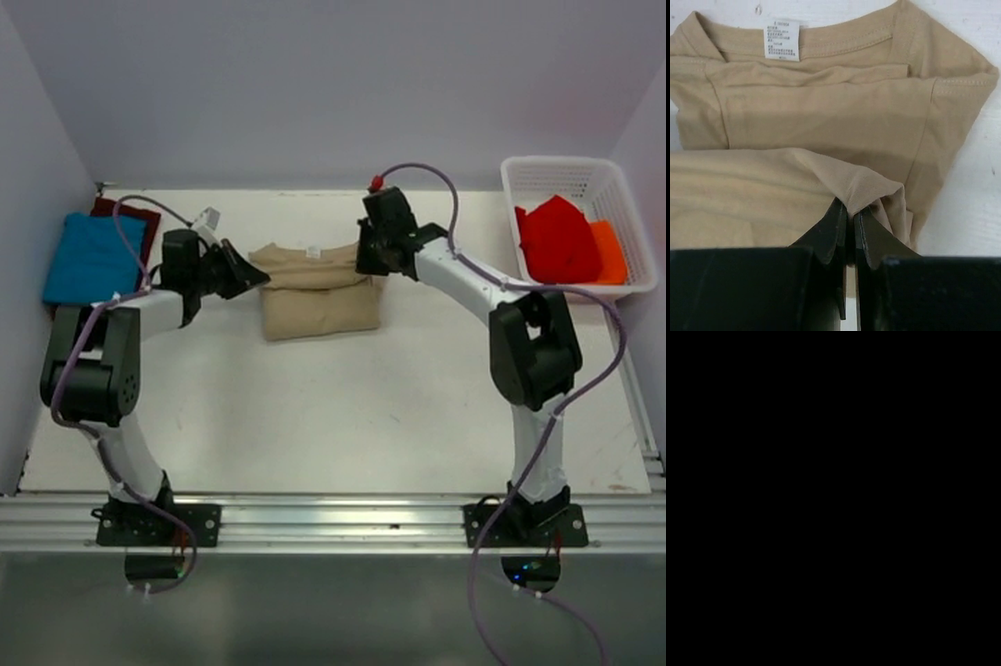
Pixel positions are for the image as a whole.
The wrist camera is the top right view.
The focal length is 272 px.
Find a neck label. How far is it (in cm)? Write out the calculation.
Position in the image: (779, 40)
Edges: (781, 20), (781, 59)
Size in the image = 59 - 20 = 39 px
Physical size ~ 3.2 cm
Distance = focal length * physical size / size in the image = 272 * 3.2 / 39 = 22.3 cm
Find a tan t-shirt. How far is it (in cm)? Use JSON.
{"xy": [828, 114], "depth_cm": 22.8}
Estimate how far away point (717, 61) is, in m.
0.244
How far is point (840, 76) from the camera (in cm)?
22.2
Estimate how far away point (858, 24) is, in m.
0.214
